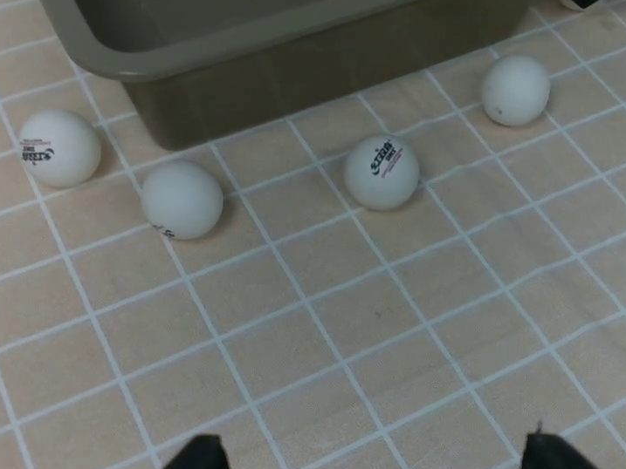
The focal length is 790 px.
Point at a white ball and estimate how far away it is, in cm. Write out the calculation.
Pixel: (62, 149)
Endpoints: (60, 111), (60, 187)
Span in pixels = 187 - 111 = 76 px
True span ≈ 3.9 cm
Depth = focal length × true span / span in pixels = 790 × 3.9 / 76 = 40.5 cm
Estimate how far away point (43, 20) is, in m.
0.491
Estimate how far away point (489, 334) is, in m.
0.395
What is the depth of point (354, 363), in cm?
38.0
